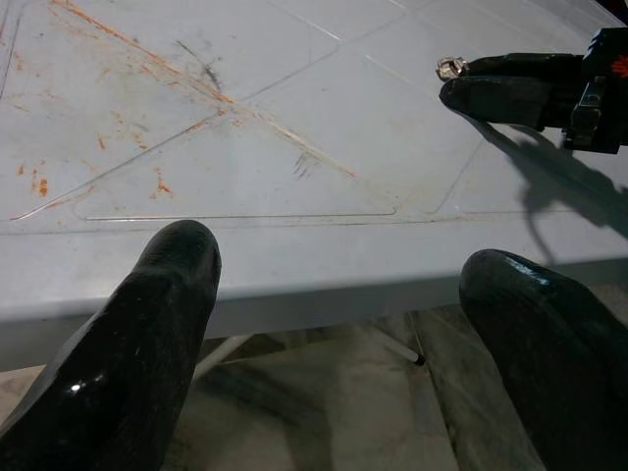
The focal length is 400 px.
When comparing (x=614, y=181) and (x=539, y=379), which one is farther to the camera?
(x=614, y=181)

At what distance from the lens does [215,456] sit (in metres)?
0.79

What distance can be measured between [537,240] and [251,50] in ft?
0.66

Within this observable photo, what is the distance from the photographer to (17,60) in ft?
0.57

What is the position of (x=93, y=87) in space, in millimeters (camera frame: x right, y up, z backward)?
(-100, 69, -180)

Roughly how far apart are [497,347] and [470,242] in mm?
125

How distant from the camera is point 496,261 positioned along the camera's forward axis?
0.09 metres

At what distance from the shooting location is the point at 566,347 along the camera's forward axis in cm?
6.7

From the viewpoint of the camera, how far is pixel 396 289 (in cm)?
18.1

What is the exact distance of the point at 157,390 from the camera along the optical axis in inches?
2.60

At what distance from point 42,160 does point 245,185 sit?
7.8cm

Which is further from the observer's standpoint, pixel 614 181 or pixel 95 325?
pixel 614 181

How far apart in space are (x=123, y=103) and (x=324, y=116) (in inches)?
4.09

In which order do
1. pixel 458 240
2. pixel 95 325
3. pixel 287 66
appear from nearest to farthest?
pixel 95 325
pixel 458 240
pixel 287 66

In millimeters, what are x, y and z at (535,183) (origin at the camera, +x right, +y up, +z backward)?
(143, 36, -253)

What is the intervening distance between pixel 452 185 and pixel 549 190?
0.253 feet

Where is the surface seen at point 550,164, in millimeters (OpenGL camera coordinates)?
(166, 52, -273)

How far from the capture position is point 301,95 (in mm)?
230

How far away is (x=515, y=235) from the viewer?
21.8 centimetres

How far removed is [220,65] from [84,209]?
122mm

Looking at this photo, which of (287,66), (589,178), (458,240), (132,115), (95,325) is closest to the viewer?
(95,325)

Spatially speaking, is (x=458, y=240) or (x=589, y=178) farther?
(x=589, y=178)

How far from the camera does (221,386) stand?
83.1cm
